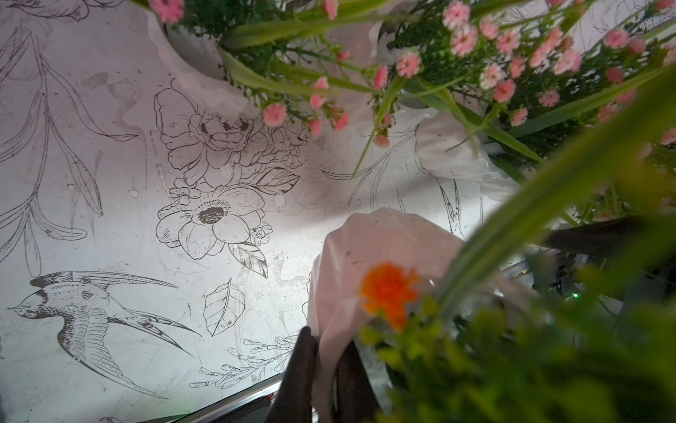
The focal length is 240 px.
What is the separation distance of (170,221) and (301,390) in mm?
211

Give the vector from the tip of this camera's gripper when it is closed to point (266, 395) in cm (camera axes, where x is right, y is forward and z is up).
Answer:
(-6.9, 17.6, -15.1)

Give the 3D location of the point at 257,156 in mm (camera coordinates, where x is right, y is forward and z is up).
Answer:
(-68, 232, 46)

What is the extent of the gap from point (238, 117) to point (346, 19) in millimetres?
152

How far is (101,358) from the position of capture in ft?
0.720

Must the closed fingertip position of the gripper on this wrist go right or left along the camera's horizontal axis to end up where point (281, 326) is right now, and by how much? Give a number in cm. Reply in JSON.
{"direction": "left", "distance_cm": 5.0}

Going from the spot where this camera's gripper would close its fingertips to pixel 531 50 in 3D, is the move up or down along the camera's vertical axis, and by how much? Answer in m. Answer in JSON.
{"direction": "up", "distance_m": 0.125}

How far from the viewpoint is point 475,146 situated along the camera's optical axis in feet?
0.678

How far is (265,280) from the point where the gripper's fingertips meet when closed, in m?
0.171

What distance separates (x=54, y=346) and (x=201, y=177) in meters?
0.187

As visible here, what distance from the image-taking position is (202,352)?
0.802 ft

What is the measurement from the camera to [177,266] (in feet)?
0.742

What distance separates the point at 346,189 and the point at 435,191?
0.118 meters

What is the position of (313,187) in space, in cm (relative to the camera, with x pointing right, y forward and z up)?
(-1.4, 25.2, 2.0)

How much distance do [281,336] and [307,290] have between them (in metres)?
0.056

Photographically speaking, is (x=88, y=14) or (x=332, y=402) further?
(x=88, y=14)

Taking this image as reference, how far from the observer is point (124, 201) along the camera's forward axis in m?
0.208

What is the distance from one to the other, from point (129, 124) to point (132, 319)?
0.545 ft

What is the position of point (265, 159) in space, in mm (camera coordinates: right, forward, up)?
(-61, 235, 43)

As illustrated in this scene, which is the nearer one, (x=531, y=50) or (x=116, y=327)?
(x=531, y=50)

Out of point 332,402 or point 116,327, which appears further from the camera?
point 116,327

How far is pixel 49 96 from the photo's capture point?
7.26 inches

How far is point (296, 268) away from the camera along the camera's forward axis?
0.260 meters

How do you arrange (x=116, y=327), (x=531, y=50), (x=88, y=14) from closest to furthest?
(x=531, y=50) → (x=88, y=14) → (x=116, y=327)

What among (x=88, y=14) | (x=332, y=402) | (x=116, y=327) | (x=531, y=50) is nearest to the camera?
(x=332, y=402)

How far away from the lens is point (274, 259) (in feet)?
0.825

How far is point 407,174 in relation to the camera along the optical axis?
11.07 inches
